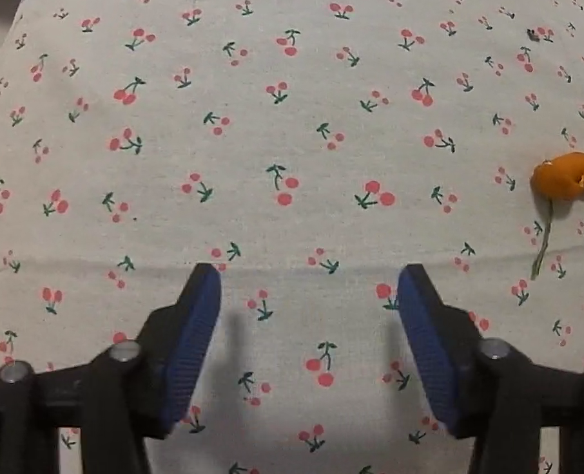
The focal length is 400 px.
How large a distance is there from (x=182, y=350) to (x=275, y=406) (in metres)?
0.077

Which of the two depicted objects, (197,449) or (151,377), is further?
(197,449)

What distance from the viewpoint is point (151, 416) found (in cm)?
7.0

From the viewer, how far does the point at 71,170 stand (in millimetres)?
167

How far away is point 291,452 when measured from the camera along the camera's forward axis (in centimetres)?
14.7

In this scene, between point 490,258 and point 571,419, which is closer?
point 571,419

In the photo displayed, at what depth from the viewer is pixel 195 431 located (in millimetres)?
146

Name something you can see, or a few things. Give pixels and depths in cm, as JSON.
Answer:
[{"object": "orange peel", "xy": [575, 176], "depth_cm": 16.8}, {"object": "cherry-print sheet", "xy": [300, 104], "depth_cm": 18.0}]

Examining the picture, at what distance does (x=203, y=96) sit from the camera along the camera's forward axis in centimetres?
17.7

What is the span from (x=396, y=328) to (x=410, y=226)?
0.046 m

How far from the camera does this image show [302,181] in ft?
0.566

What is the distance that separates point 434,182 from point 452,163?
1.6 centimetres

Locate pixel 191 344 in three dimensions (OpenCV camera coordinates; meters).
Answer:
(-0.026, 0.028, 0.097)

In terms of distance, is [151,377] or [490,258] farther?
[490,258]

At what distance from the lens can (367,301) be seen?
16.3 cm

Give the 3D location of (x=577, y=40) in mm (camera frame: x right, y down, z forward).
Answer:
(217, -140, 215)

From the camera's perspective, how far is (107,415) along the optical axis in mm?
64

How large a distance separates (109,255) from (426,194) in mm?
144
